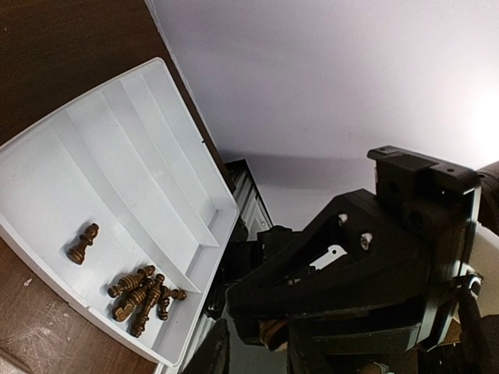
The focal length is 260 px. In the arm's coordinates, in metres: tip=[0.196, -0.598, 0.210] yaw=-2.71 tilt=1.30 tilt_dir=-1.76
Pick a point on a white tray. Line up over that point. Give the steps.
White tray: at (118, 160)
Spot straight below the gripper: (53, 299)
Gap right in the picture: about 0.033 m
Gap up in the picture: about 0.160 m
Picture right, in the arm's axes = (cos(yaw), sin(yaw)) = (cos(-2.71), sin(-2.71)) = (-0.908, -0.418)
Picture up, in the arm's axes = (-sin(yaw), cos(yaw)) = (0.418, -0.908)
Move = gap right * picture right + gap up * picture up = 0.033 * (-0.908, -0.418) + 0.160 * (0.418, -0.908) = (0.037, -0.159) m
Target = tip + move = (0.196, -0.598) + (0.037, -0.159) = (0.233, -0.757) m
Length of the move = sqrt(0.037^2 + (-0.159)^2) = 0.163 m
Lined up before moving (within 0.02 m)? 0.163 >= 0.02, so no
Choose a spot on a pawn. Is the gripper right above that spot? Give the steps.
Pawn: at (75, 253)
Spot straight below the gripper: (53, 299)
Gap right in the picture: about 0.006 m
Gap up in the picture: about 0.044 m
Picture right, in the arm's axes = (cos(yaw), sin(yaw)) = (cos(-2.71), sin(-2.71)) = (-0.908, -0.418)
Picture up, in the arm's axes = (-sin(yaw), cos(yaw)) = (0.418, -0.908)
Move = gap right * picture right + gap up * picture up = 0.006 * (-0.908, -0.418) + 0.044 * (0.418, -0.908) = (0.013, -0.042) m
Target = tip + move = (0.196, -0.598) + (0.013, -0.042) = (0.209, -0.640) m
Length of the move = sqrt(0.013^2 + (-0.042)^2) = 0.044 m
Lined up (within 0.02 m)? 0.044 >= 0.02, so no
